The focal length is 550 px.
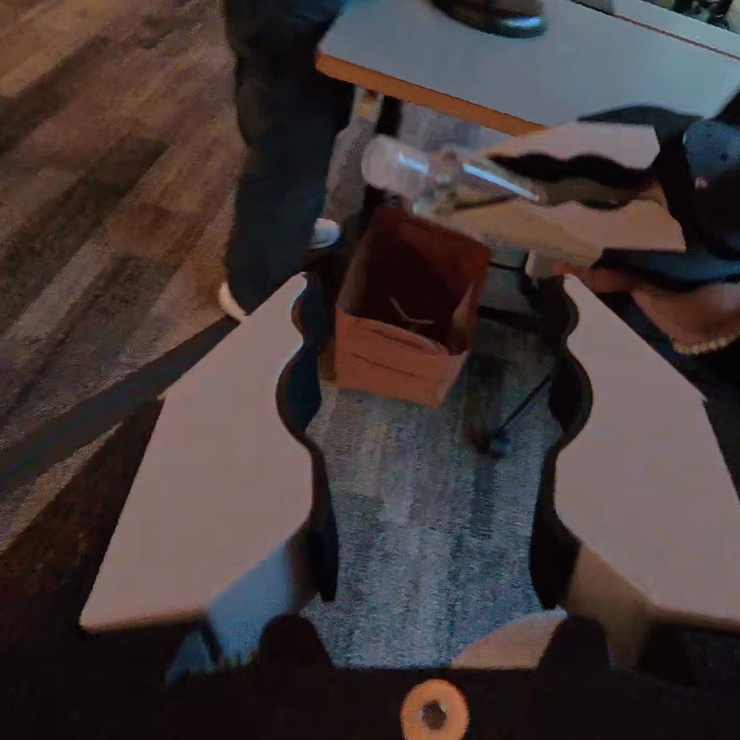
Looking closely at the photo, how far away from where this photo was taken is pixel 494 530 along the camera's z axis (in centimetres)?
128.9

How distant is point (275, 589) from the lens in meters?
0.071

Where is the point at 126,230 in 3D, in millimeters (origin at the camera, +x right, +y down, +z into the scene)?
(-672, -405, 1656)

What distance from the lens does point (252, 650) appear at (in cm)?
7.1

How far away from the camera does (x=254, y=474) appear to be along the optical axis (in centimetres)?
8.3

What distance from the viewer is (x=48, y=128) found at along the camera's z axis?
1843 millimetres

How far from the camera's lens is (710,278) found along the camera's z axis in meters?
0.224

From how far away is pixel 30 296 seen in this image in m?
1.484

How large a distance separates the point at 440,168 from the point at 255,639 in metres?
0.183

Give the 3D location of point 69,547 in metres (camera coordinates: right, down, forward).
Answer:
(-0.036, 0.022, 0.076)

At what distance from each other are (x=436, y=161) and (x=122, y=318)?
4.680 feet

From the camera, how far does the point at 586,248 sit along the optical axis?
0.728 ft

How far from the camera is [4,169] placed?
1.717 m

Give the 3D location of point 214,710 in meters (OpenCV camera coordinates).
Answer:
(-0.013, 0.031, 0.055)
